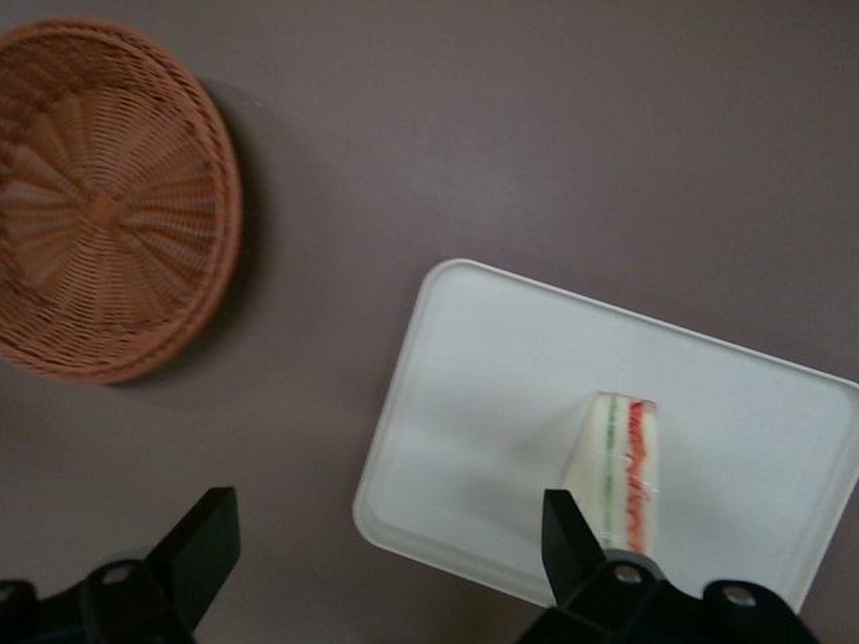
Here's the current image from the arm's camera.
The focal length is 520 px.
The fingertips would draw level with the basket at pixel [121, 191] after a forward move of 32 centimeters.
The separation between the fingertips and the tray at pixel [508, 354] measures 29 centimeters.
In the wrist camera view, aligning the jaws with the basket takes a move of 26 centimeters to the left and 12 centimeters up.
